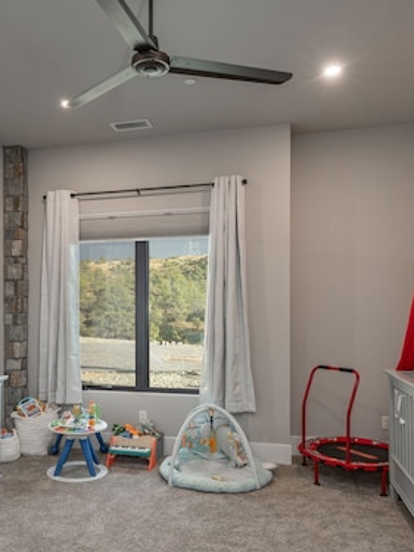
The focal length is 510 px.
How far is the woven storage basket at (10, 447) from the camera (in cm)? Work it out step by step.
Endpoints: (10, 432), (10, 462)
Real size ≈ 24.4 cm
Size in pixels = 462 - 432 = 30 px
Depth = focal length × real size / size in pixels = 510 × 24.4 / 30 = 414.8 cm
